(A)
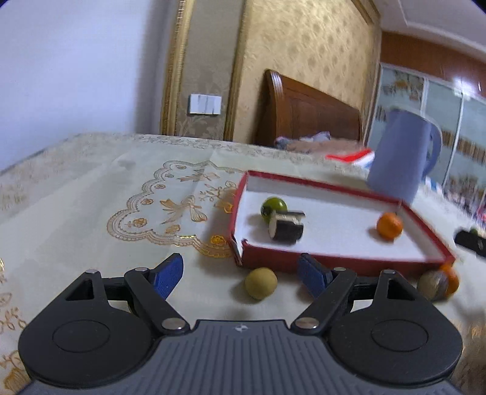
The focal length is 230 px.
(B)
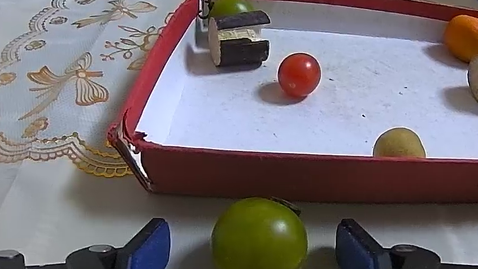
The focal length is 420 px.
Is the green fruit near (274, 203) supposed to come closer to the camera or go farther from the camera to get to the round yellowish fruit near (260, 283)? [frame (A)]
closer
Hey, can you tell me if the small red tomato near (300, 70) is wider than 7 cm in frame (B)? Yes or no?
no
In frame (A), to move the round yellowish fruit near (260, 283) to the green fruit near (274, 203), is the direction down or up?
up
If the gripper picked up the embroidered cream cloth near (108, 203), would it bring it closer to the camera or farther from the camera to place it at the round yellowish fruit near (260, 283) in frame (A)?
closer
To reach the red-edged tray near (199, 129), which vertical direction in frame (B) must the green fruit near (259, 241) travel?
up
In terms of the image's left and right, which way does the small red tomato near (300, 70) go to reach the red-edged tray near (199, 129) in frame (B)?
left
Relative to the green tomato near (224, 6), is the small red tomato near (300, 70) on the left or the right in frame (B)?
right
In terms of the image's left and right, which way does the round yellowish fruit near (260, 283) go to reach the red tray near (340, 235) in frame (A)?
right
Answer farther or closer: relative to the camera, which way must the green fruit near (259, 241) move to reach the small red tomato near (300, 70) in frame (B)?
farther
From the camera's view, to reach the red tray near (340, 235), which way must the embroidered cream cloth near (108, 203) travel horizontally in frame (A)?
right
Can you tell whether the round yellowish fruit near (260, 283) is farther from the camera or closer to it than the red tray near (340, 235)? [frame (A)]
closer
